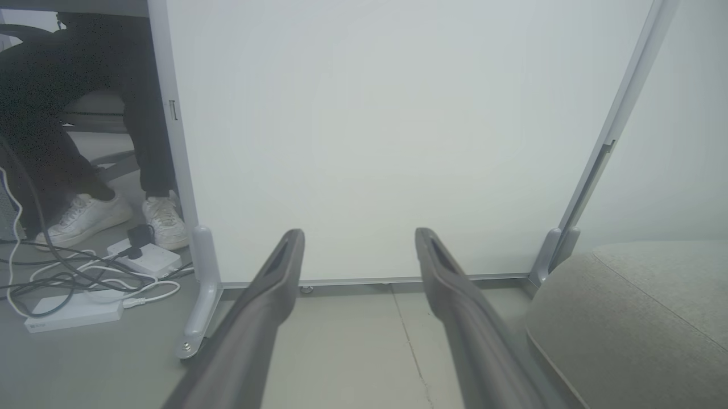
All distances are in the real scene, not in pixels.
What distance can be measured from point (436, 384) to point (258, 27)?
80.3 cm

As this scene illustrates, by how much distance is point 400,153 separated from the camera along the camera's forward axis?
24.89 inches

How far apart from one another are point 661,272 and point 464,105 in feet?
1.53

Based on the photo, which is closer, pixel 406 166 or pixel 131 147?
pixel 406 166

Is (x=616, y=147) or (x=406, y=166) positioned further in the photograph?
(x=616, y=147)

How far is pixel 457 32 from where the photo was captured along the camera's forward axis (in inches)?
20.89

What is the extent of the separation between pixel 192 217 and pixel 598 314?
82.4 cm

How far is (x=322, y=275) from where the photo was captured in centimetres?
76.1

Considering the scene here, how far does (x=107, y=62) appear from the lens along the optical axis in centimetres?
81.9

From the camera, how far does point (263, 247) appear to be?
0.69 metres

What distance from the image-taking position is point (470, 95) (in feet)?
1.96

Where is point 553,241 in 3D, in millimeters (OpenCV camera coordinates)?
(591, 75, 853)

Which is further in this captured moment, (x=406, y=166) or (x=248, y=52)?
(x=406, y=166)

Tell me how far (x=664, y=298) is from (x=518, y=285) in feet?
1.90

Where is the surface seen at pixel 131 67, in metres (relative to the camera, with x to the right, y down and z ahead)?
(-0.703, -0.456, 0.803)

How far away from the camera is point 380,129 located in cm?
59.6

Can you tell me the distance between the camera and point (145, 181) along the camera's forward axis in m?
0.94

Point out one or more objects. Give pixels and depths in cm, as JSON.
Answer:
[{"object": "white partition panel", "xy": [369, 136], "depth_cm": 60.0}]
